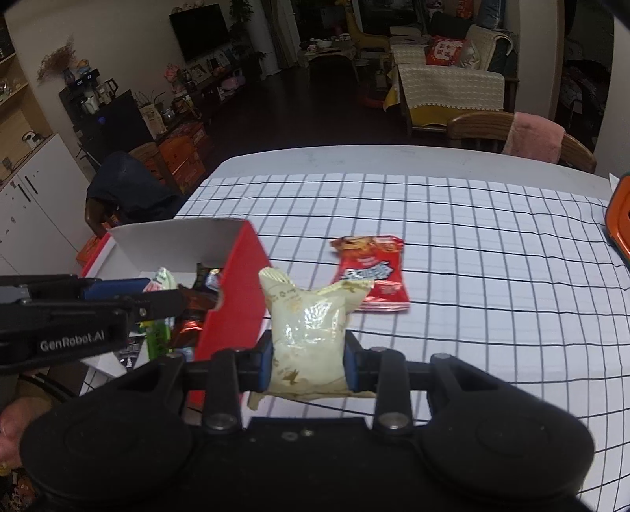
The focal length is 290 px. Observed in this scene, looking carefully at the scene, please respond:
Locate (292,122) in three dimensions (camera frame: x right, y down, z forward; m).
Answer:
(-0.152, -1.327, 2.430)

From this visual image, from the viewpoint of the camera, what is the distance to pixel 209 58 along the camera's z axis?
116.53 inches

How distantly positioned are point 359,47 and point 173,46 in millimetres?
2569

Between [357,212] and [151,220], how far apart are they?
745mm

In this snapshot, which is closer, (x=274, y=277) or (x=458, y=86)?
(x=274, y=277)

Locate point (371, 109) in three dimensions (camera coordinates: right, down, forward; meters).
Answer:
(0.552, -1.420, 2.310)

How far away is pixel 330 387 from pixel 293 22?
519.3 cm

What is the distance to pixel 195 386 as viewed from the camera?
8.7 cm

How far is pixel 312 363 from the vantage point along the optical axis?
0.403 feet

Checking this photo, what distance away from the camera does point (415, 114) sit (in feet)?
5.54

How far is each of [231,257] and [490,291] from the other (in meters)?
0.32

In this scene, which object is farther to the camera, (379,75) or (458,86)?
(379,75)

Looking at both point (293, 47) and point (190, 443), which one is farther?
point (293, 47)

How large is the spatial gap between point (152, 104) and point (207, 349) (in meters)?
2.70

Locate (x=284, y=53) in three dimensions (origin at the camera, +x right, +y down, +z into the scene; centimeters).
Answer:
(-39.6, -339.9, 372.7)

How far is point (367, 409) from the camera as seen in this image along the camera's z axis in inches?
11.01

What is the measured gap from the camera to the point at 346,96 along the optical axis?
8.628ft

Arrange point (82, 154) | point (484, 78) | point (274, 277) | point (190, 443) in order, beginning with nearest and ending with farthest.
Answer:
point (190, 443) → point (274, 277) → point (484, 78) → point (82, 154)

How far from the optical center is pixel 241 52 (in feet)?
11.14

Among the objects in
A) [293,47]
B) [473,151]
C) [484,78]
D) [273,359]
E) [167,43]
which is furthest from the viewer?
[293,47]

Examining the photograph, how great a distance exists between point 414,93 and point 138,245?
1.85 meters

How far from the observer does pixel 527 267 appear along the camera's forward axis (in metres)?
0.33

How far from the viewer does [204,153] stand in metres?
2.35
